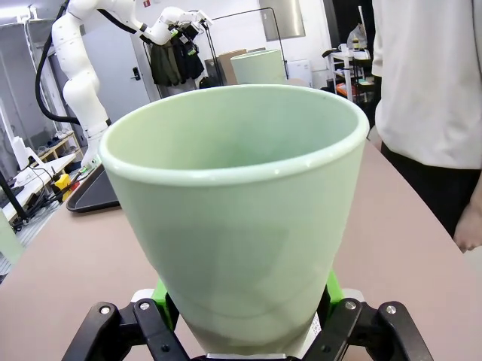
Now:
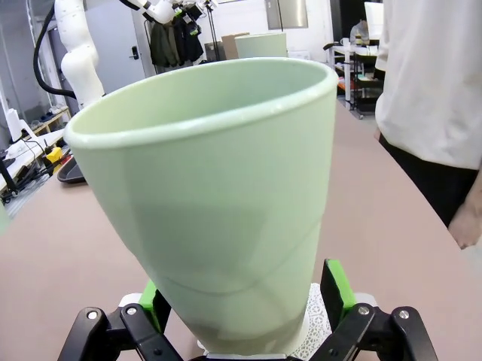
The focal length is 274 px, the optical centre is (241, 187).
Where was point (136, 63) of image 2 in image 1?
[138, 84]
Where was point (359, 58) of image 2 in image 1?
[358, 62]
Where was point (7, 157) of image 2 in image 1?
[15, 185]
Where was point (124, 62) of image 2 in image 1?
[126, 83]
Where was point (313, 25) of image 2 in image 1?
[310, 33]
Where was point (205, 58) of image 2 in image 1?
[206, 74]
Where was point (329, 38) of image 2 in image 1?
[327, 45]
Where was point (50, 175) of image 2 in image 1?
[59, 202]
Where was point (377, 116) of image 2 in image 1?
[377, 124]
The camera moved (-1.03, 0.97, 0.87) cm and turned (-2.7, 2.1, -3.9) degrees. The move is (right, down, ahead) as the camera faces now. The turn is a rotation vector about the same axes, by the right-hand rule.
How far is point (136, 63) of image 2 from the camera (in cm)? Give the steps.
In image 1: (138, 84)
Lens distortion: too large to triangulate
Estimated depth: about 356.3 cm
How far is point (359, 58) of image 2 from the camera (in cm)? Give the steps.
In image 1: (358, 62)
Lens distortion: too large to triangulate
Estimated depth: about 253.9 cm
